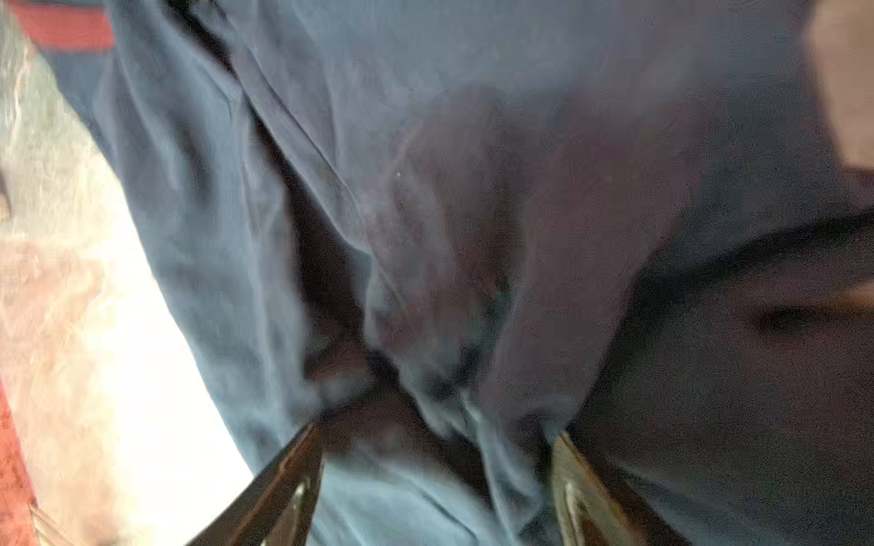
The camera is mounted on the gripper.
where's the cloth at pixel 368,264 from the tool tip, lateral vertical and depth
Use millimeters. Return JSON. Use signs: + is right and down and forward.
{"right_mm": -24, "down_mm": -38, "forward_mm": 41}

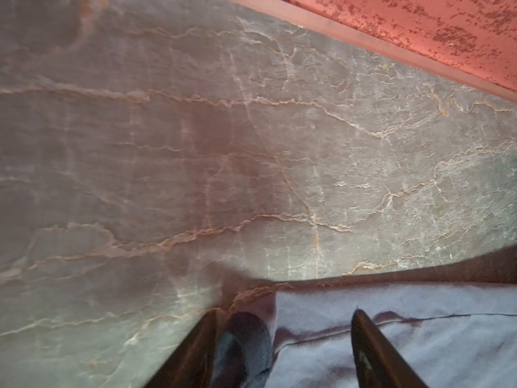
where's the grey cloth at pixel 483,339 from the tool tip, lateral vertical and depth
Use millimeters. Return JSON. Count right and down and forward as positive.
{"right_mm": 164, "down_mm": 93, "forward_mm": 50}

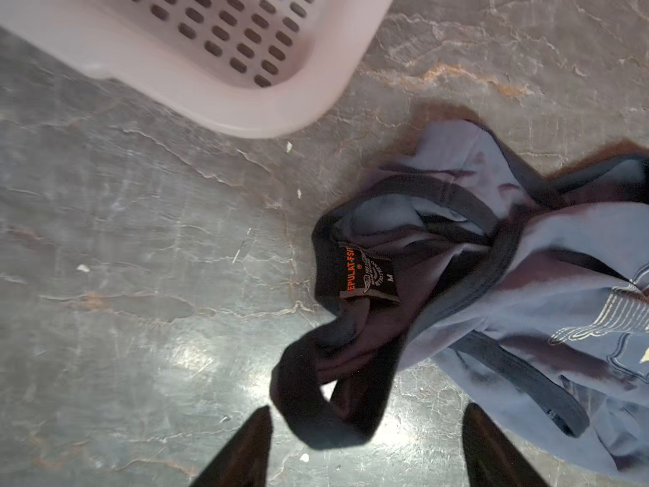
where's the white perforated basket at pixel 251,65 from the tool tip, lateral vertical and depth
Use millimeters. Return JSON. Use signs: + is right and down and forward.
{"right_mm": -72, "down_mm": -106, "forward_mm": 148}

